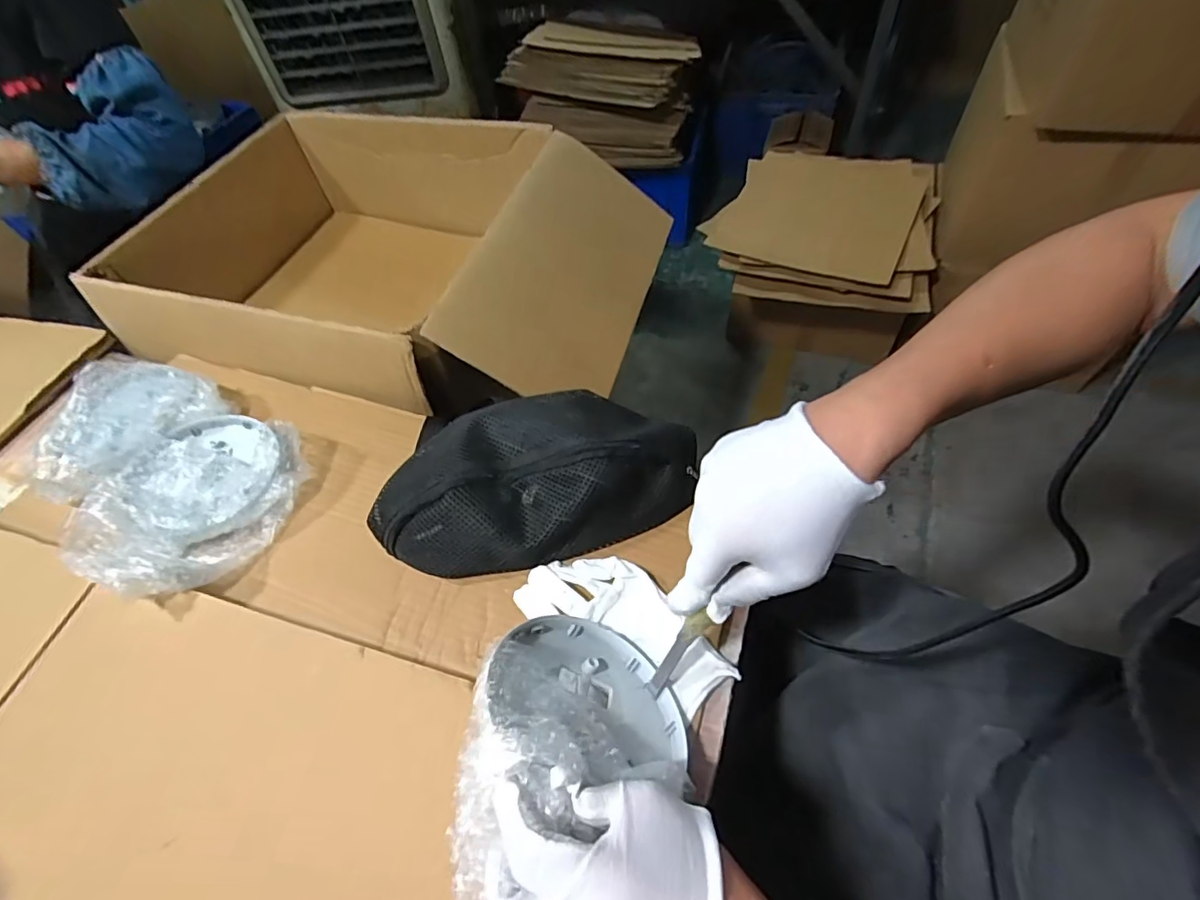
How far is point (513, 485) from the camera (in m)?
0.430
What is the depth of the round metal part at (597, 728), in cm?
33.4
